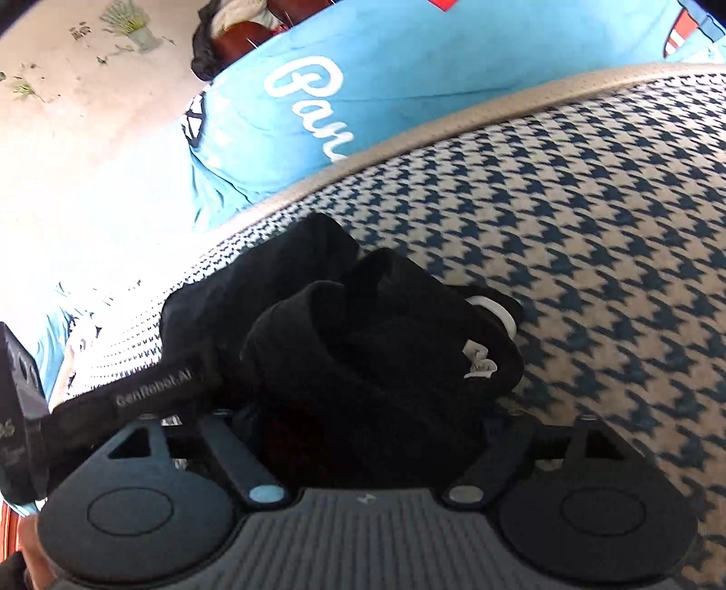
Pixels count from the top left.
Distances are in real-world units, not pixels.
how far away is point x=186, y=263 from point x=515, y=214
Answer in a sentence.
That's roughly 450 mm.
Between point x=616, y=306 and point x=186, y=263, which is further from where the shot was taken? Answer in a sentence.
That's point x=186, y=263.
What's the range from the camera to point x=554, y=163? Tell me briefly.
191 mm from the camera.
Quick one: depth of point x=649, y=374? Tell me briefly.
About 108 mm from the camera.
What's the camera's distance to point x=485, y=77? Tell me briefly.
Maybe 246 mm.
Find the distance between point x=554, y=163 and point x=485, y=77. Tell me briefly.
approx 132 mm
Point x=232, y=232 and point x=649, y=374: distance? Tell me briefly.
Straight line: 440 mm.
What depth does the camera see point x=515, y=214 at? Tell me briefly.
Depth: 189 mm.
